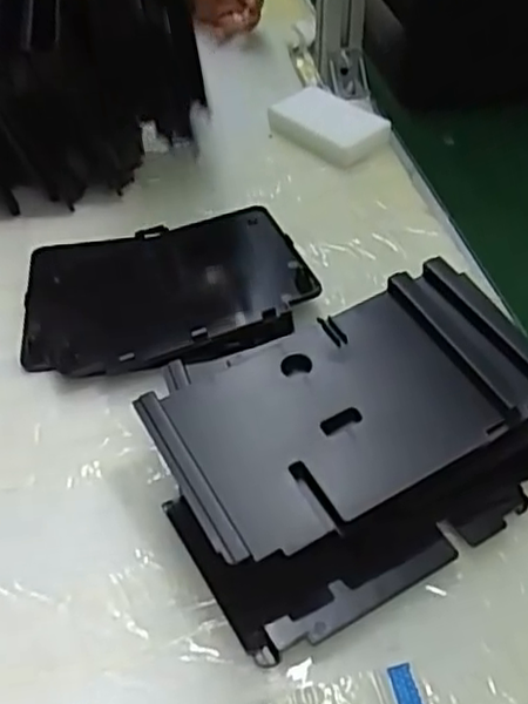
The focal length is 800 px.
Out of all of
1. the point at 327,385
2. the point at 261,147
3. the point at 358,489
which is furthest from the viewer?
the point at 261,147

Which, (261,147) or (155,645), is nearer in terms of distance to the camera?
(155,645)

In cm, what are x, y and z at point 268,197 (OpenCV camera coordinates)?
(0.4, -13.1, 68.7)

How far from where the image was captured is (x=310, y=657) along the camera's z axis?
42.3 cm

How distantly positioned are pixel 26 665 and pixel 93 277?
30.2 cm

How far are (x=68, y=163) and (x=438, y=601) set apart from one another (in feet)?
1.53

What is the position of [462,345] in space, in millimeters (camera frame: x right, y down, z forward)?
(121, -4, 478)

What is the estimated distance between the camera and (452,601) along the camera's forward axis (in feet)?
1.41

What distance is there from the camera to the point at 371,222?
2.174 feet

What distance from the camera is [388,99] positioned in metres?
0.84

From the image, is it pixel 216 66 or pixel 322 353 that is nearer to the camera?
pixel 322 353

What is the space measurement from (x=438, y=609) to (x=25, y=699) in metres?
0.22

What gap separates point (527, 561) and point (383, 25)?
1.893 feet

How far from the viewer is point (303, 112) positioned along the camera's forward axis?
751 millimetres

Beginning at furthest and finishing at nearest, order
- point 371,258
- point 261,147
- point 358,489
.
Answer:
point 261,147 → point 371,258 → point 358,489

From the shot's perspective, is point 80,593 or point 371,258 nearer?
point 80,593

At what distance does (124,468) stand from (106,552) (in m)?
0.06

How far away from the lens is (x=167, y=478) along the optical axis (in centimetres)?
49.8

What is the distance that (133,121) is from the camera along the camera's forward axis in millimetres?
758

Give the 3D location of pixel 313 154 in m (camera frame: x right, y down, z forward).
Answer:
(0.046, -0.178, 0.723)

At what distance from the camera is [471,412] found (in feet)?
1.45

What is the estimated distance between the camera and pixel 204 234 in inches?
25.60

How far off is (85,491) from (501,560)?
0.825ft
